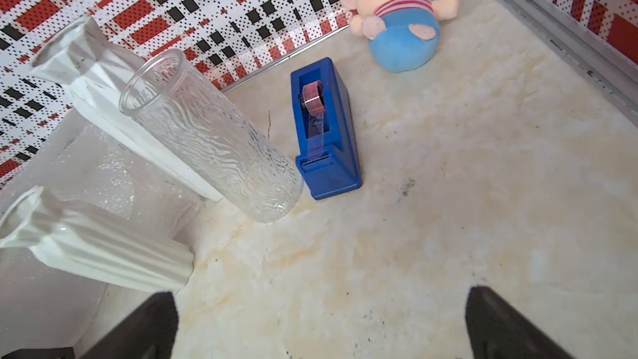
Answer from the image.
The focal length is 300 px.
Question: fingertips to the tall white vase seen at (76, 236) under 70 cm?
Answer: yes

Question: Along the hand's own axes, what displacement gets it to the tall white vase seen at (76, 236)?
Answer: 22.8 cm to the left, 11.2 cm down and 15.3 cm forward

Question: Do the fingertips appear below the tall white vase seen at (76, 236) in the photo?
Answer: yes

